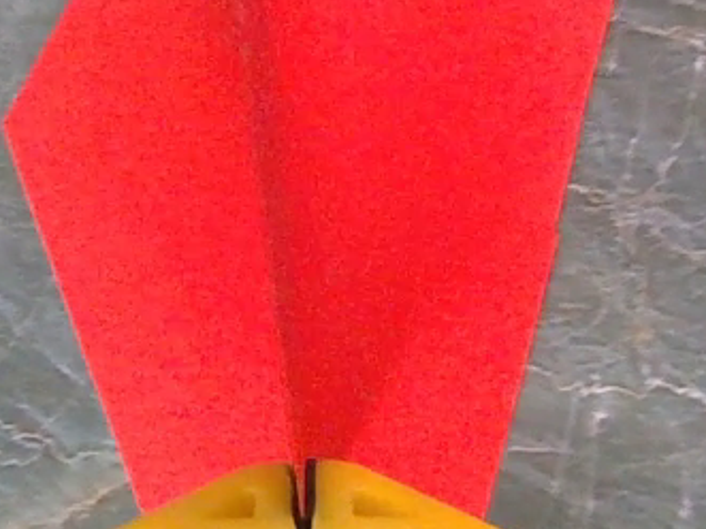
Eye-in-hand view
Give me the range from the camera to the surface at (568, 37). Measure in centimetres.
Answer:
Close to 12.8cm.
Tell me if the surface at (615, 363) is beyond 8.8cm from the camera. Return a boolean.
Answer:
True
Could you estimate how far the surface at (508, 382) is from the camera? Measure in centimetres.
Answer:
I'd say 11.4cm.
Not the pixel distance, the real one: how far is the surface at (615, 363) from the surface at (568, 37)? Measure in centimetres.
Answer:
5.1cm or so.
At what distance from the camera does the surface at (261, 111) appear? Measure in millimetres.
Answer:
Somewhere near 133mm.
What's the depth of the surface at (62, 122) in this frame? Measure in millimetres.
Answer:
Depth: 143mm.
